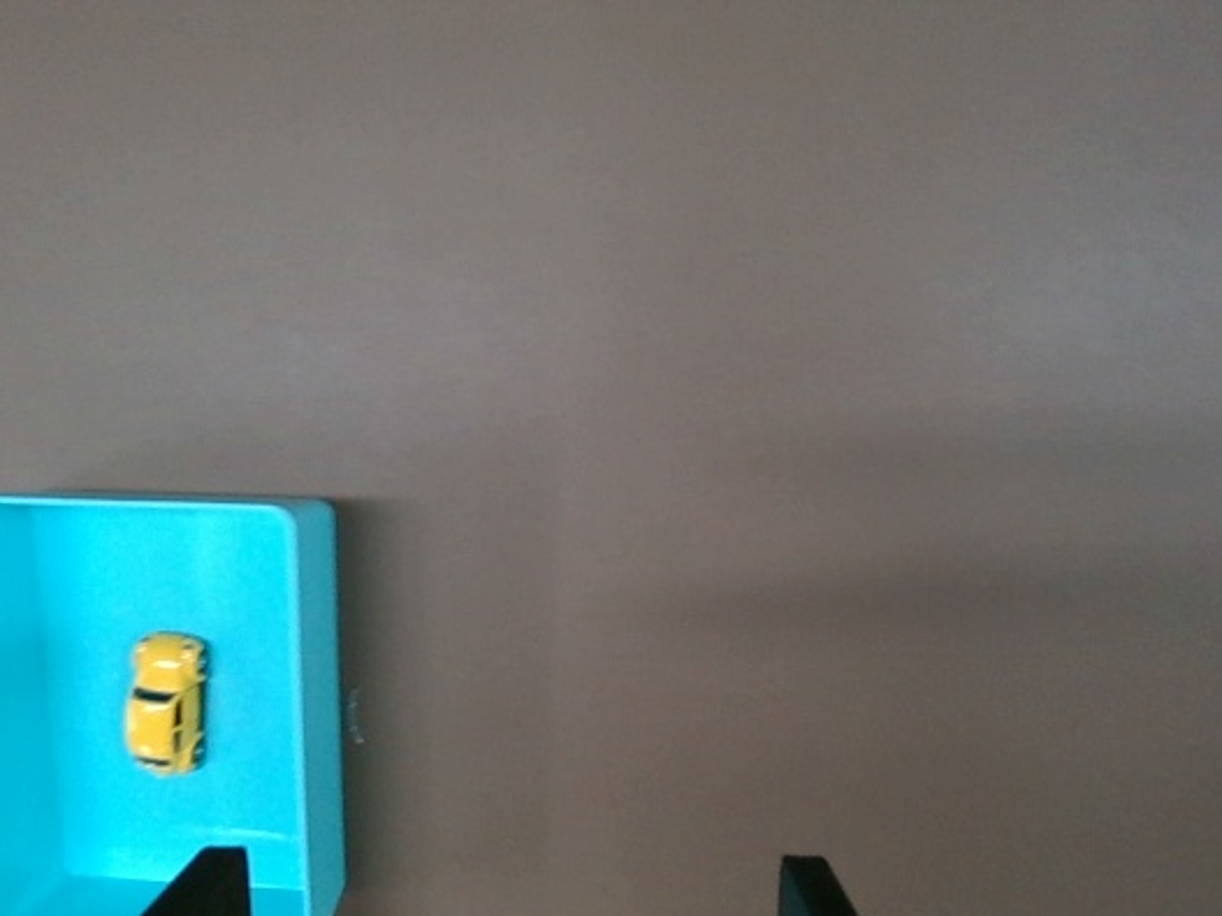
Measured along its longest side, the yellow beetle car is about 10.3 centimetres.
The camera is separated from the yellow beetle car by 62.9 centimetres.
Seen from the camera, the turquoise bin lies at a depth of 65.6 centimetres.
